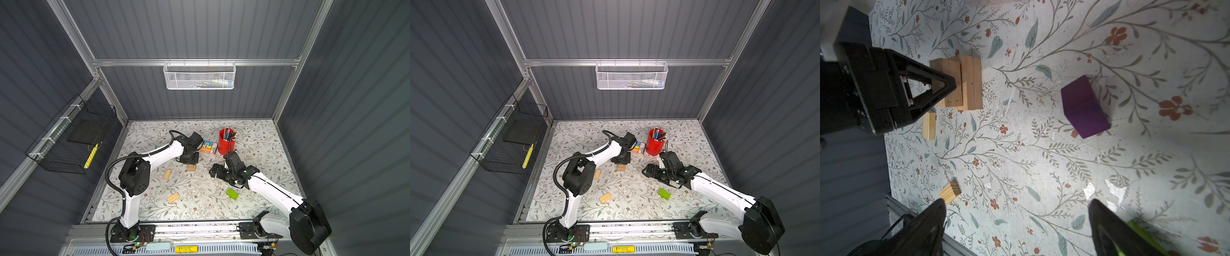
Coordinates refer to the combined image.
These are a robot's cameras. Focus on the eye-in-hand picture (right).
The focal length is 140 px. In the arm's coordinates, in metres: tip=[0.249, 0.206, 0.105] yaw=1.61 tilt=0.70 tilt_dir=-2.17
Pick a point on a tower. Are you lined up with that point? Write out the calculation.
Tower: at (972, 84)
Where the gripper would land, going straight down: (1060, 164)
Error right in the picture ≈ -0.128 m
Error up in the picture ≈ 0.099 m
Picture right, in the arm's axes = (cos(yaw), sin(yaw)) = (cos(1.61), sin(1.61)) = (-0.039, 0.999)
Picture up, in the arm's axes = (-sin(yaw), cos(yaw)) = (-0.999, -0.039)
Move = error right × picture right + error up × picture up = -0.128 × (-0.039, 0.999) + 0.099 × (-0.999, -0.039) = (-0.094, -0.132) m
New position = tip + move = (0.249, 0.206) + (-0.094, -0.132) = (0.155, 0.074) m
Distance to move = √((-0.094)² + (-0.132)²) = 0.162 m
Lined up (within 0.02 m)? 0.162 ≥ 0.02, so no
